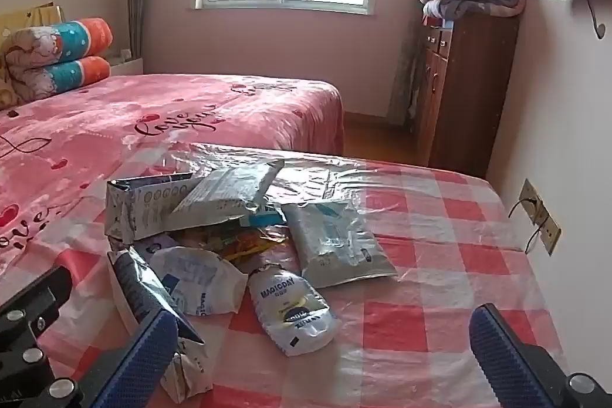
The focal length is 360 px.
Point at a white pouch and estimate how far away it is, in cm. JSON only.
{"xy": [294, 317], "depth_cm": 28.1}
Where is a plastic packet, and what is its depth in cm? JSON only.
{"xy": [337, 250], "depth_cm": 35.6}
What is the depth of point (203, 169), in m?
0.518
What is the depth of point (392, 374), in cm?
25.6
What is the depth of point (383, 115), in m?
2.647
